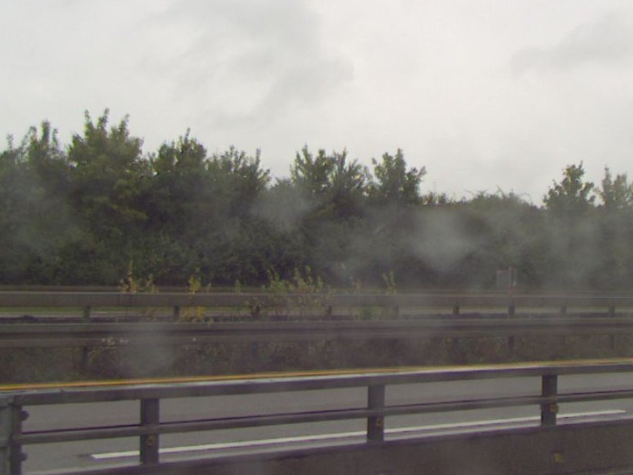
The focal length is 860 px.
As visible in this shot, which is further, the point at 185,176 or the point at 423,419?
the point at 185,176

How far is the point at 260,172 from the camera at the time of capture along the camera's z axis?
144ft

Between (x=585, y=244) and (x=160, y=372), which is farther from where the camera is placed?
(x=585, y=244)

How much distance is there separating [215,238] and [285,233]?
3919 mm

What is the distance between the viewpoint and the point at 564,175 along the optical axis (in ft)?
176

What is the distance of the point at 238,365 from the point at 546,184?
4465 centimetres

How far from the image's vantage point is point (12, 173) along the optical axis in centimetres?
3724

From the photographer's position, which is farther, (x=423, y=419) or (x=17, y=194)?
(x=17, y=194)

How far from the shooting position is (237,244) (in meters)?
40.1

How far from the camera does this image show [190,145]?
41.1m

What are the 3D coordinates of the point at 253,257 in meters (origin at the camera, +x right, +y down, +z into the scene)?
(-2.97, 0.90, 40.76)

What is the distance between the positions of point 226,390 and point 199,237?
29826 millimetres

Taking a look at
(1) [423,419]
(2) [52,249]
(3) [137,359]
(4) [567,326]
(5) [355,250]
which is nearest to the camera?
(1) [423,419]

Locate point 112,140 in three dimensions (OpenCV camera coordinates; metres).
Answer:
(-9.08, -4.13, 38.76)

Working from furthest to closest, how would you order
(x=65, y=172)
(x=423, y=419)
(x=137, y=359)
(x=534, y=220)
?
(x=534, y=220) > (x=65, y=172) > (x=137, y=359) > (x=423, y=419)

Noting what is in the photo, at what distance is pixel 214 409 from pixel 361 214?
119 ft

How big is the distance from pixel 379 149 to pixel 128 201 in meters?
15.2

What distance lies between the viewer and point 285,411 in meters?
8.81

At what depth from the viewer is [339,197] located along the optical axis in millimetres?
45062

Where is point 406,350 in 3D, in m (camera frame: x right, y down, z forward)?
(1.54, 1.84, 14.60)

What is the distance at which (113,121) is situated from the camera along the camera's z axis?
4017 cm

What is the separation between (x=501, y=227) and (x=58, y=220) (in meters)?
24.7

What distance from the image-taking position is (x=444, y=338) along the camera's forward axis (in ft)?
51.3
